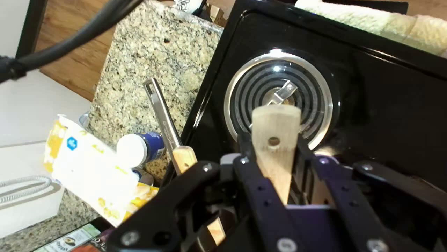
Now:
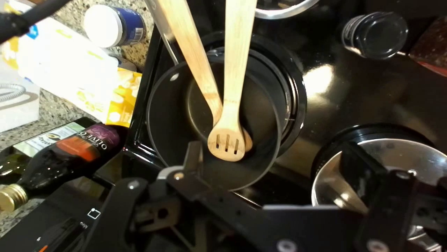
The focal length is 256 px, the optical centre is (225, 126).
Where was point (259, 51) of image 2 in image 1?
hidden
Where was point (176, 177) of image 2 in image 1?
on the gripper
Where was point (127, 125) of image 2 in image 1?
hidden
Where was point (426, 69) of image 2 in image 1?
hidden
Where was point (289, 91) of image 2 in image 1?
hidden
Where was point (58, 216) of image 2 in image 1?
out of view
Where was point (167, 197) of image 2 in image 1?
on the gripper
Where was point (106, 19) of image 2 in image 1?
[135, 145]
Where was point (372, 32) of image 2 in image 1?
hidden
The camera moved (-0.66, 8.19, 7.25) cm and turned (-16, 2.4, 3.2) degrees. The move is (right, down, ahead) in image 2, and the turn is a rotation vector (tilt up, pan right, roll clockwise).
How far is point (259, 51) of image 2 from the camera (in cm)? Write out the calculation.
In image 1: hidden, so can't triangulate
Depth ≈ 38.3 cm
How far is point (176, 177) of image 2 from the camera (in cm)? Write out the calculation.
In image 1: it moves with the camera, so can't triangulate
Depth ≈ 11.4 cm
